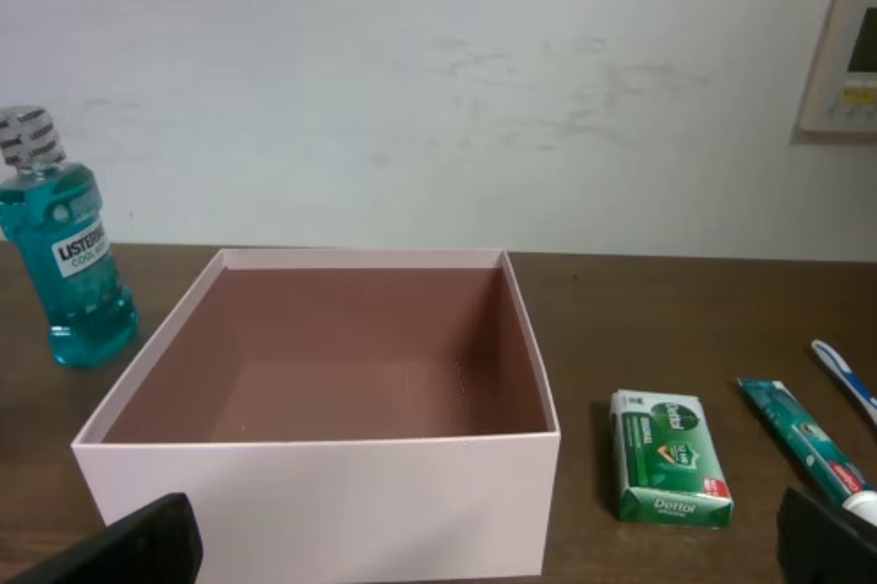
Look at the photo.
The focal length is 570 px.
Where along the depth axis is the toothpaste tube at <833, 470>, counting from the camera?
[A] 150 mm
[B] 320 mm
[B]
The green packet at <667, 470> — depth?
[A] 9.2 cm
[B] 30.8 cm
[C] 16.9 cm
[B]
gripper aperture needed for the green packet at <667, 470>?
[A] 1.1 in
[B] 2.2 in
[B]
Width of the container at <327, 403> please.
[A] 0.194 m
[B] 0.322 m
[A]
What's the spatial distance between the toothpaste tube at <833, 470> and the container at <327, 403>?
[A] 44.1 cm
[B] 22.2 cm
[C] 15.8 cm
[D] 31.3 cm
[D]
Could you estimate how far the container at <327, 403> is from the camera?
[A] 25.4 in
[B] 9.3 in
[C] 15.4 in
[C]
